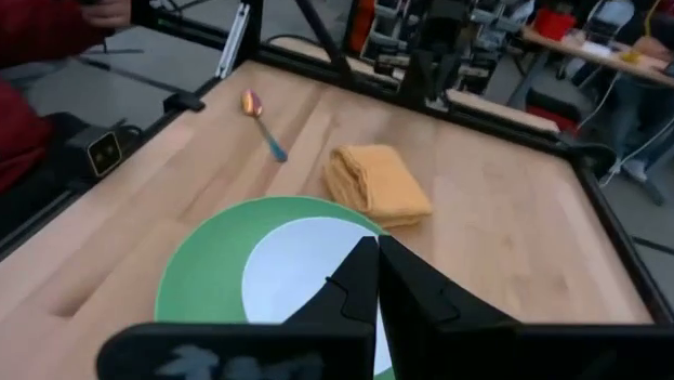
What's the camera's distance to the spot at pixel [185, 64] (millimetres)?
2388 mm
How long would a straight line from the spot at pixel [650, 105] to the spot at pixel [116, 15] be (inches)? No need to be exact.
130 in
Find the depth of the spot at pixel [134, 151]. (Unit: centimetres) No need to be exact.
46 cm
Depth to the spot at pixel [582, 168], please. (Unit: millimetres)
689 mm
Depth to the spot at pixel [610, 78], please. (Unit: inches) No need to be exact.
101 in
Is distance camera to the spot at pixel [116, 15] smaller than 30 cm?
no
